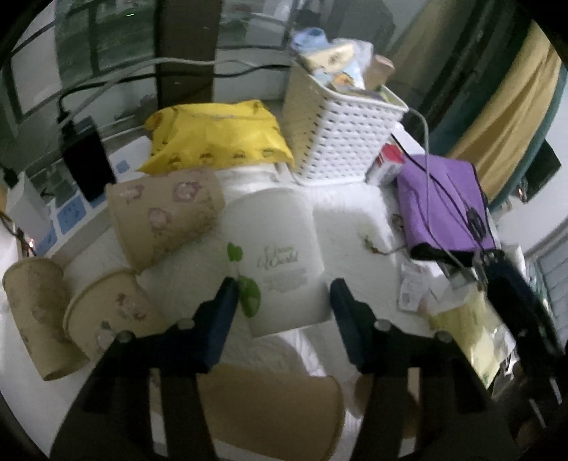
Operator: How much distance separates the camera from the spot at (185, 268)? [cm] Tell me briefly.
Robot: Close to 16.2 centimetres.
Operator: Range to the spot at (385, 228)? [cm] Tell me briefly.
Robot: Estimated at 22.6 centimetres.
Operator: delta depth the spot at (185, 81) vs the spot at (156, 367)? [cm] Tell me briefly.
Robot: Close to 12.6 centimetres.
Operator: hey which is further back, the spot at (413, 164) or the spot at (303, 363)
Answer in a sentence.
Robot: That would be the spot at (413, 164).
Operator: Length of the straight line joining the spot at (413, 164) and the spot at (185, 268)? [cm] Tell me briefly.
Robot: Best guess: 29.3 centimetres.
